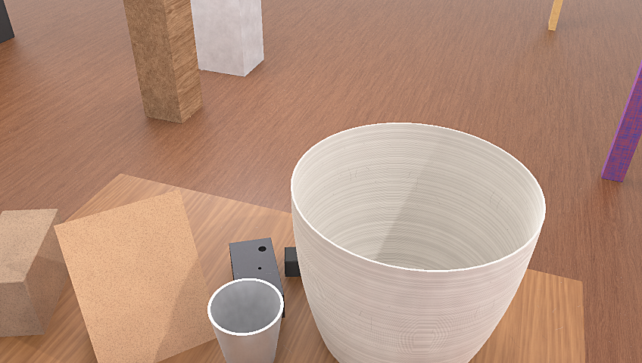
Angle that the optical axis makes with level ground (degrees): 35°
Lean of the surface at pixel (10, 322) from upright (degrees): 0°
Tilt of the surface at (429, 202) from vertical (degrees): 8°
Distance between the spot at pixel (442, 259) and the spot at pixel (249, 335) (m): 0.29m
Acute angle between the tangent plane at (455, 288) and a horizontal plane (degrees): 89°
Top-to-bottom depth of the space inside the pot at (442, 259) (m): 0.20m
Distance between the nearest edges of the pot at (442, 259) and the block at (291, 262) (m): 0.03m
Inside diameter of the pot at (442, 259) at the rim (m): 0.25m
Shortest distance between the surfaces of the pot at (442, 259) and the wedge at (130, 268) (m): 0.11m
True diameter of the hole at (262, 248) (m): 0.01m
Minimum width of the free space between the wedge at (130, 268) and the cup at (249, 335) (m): 0.02m
